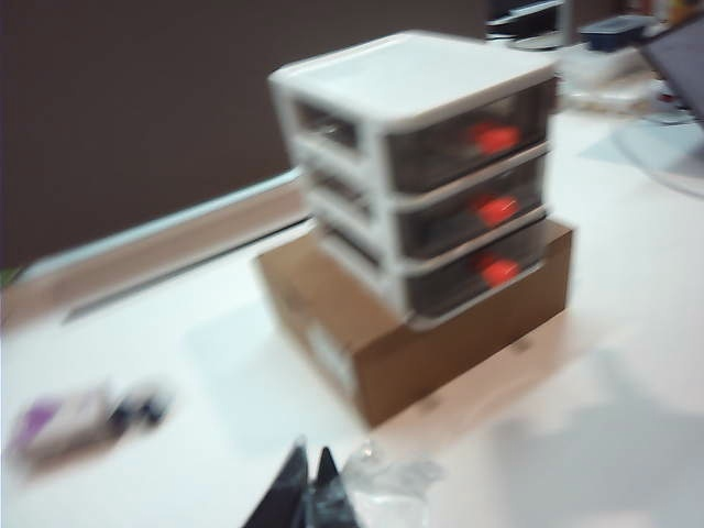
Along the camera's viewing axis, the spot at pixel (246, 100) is 0.69 meters out.
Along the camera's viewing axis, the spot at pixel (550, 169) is 0.71 meters out.
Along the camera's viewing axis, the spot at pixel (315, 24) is 0.69 meters out.
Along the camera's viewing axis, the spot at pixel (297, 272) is 0.43 meters out.
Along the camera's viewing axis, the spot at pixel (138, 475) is 0.39 meters out.
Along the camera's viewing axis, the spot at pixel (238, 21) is 0.63 meters out.
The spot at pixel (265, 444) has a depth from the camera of 0.40 meters.
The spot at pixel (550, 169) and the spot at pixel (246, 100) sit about 0.44 meters from each other.
